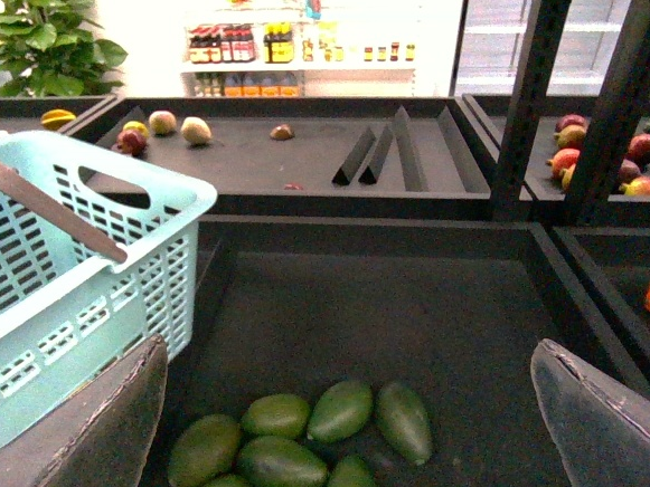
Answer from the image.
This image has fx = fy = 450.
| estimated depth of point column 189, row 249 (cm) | 42.3 |
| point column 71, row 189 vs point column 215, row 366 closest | point column 71, row 189 |
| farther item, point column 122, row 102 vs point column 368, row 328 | point column 122, row 102 |
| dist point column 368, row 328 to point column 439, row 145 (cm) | 78.1 |
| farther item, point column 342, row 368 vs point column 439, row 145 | point column 439, row 145 |
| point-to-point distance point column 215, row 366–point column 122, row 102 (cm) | 125.8 |
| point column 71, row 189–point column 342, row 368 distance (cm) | 40.6 |
